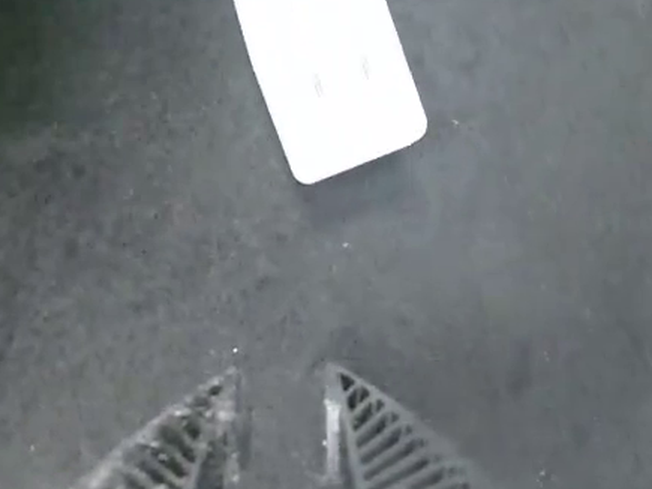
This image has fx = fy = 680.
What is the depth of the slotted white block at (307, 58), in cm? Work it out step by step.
Physical span ≈ 3.3 cm
Endpoints: (257, 77), (395, 27)
Apparent span = √((395 − 257)² + (77 − 27)²) = 147 px
Distance = focal length × physical span / apparent span = 680 × 3.3 / 147 = 15.3 cm
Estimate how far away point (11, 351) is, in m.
0.16
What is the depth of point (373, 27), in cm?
15.2
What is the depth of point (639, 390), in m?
0.20
